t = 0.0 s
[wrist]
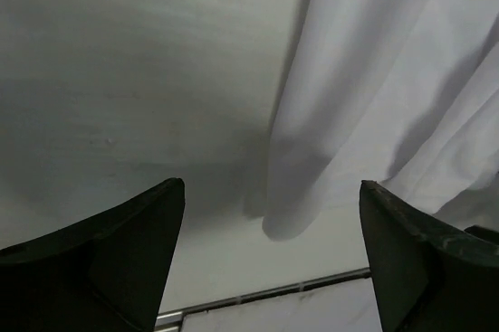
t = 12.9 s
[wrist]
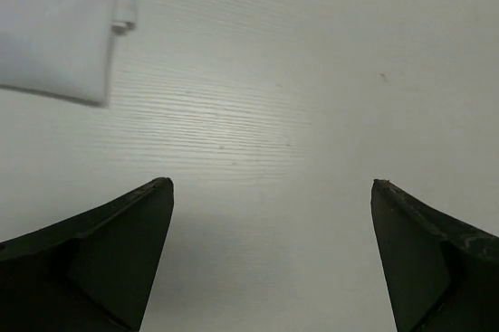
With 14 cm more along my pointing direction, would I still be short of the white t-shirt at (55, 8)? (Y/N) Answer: Y.
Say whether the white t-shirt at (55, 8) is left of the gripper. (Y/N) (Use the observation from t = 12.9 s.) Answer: Y.
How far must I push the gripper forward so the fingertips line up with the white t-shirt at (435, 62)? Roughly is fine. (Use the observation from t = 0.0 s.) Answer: Approximately 7 cm.
